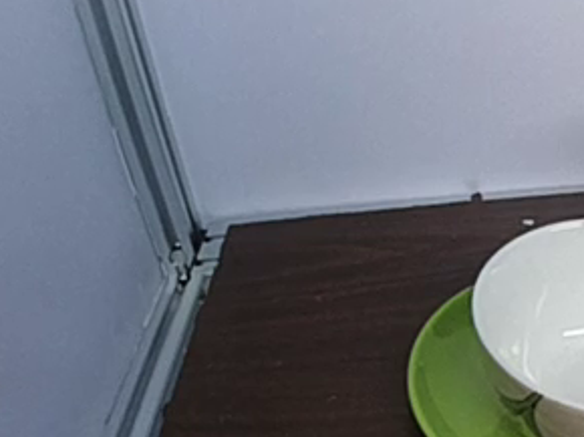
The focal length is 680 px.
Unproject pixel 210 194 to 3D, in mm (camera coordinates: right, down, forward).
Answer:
(-62, -18, 511)

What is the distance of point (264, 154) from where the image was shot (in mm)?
489

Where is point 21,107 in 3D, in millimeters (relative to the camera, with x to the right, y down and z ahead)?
(-147, -61, 346)

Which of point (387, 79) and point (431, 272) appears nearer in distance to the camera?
point (431, 272)

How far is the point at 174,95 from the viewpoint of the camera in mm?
473

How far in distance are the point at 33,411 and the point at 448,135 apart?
32.1 cm

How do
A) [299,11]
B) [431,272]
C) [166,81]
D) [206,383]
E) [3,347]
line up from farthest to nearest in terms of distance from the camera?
[166,81]
[299,11]
[431,272]
[206,383]
[3,347]

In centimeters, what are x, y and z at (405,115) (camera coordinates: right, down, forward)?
(7.8, -7.1, 46.0)

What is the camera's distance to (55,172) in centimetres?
37.5

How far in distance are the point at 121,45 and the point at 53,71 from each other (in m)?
0.07

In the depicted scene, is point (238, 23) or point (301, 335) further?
point (238, 23)

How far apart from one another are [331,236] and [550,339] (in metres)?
0.19

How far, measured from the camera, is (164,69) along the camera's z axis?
46.3cm

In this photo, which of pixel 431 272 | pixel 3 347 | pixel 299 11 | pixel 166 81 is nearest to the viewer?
pixel 3 347

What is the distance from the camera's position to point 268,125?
47.7 centimetres

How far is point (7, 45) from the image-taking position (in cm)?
33.4

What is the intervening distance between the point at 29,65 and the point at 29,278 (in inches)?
4.71

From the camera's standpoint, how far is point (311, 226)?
46.3cm

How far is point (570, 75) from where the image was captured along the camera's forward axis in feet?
1.40

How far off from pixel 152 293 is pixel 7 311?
0.17 m

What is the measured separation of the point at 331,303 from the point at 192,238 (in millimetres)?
163

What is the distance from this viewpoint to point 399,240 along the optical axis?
1.399 ft

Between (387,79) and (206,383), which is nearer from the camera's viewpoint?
(206,383)
